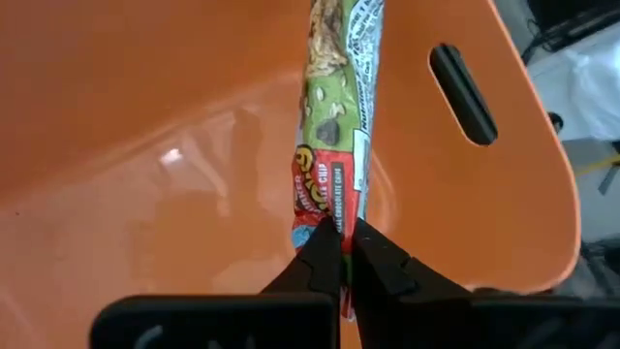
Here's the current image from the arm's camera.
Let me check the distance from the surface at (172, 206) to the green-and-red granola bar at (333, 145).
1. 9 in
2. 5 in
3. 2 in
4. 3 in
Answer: 2.
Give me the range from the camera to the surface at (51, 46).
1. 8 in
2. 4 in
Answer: 2.
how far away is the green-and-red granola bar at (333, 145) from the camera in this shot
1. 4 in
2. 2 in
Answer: 1.
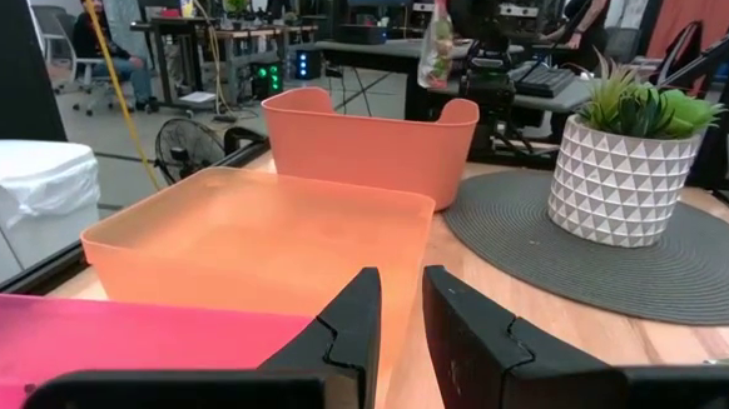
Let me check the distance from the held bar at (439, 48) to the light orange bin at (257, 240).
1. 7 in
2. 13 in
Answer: 2.
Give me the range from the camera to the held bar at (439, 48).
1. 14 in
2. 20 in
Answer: 2.
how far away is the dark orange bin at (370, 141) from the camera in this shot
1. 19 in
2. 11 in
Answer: 1.
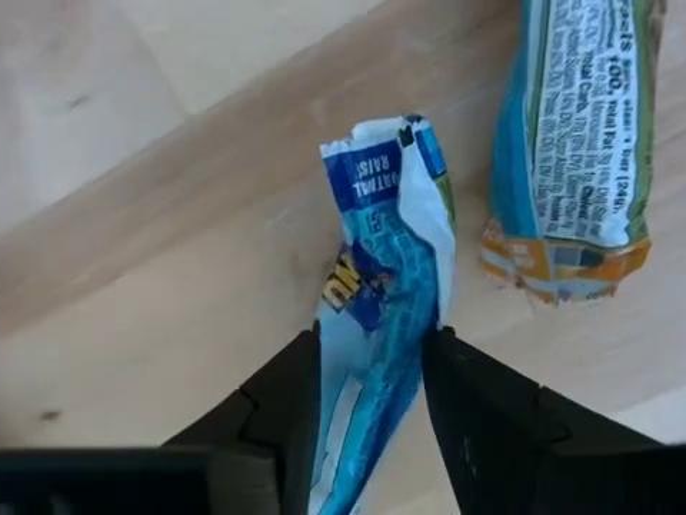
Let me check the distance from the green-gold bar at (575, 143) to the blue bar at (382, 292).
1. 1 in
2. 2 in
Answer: 2.
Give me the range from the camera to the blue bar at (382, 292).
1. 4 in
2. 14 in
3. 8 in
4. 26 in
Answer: 1.
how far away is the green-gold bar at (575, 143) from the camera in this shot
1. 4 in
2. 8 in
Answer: 1.
